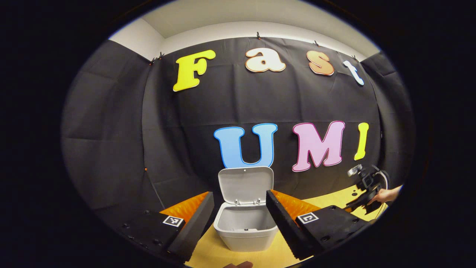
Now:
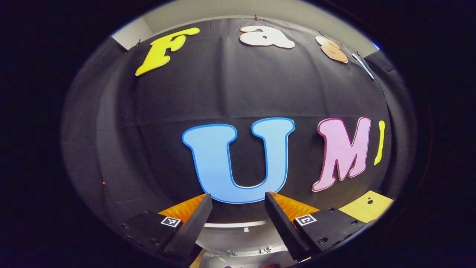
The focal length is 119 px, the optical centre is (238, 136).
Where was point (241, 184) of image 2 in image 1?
[247, 161]
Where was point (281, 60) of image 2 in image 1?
[273, 83]
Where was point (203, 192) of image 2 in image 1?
[222, 169]
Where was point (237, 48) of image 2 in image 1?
[244, 74]
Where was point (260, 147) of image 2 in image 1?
[257, 140]
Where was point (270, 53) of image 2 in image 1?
[266, 76]
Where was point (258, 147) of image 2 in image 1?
[256, 139]
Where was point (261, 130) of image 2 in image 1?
[258, 130]
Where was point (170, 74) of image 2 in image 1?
[200, 93]
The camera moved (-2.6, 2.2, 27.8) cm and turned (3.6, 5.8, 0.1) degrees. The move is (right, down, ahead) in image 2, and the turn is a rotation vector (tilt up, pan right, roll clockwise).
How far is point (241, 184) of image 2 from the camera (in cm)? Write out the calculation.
Same point in image 1: (247, 161)
Lens distortion: too large to triangulate
Depth by eye ~ 33.8 cm
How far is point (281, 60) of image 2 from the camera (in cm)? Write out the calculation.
Same point in image 1: (273, 83)
Lens distortion: too large to triangulate
Depth by eye ~ 32.5 cm
